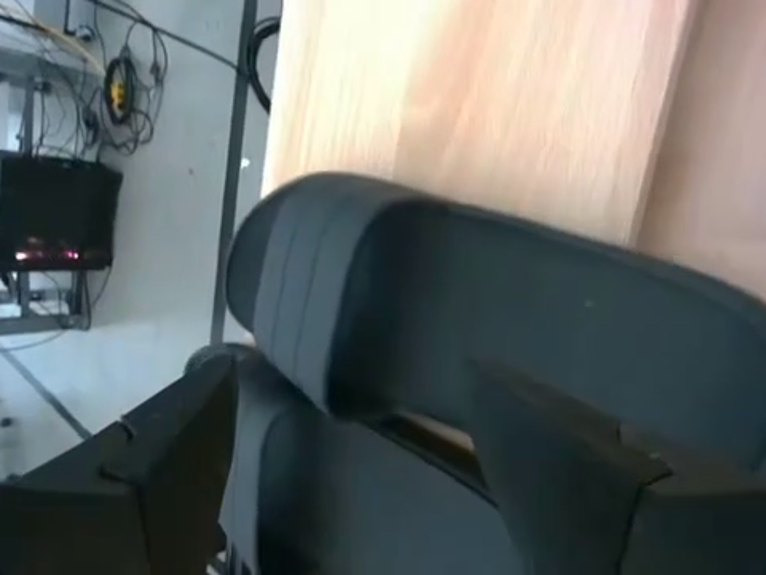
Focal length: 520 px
distance from fingertips to the black slide (inches):
4
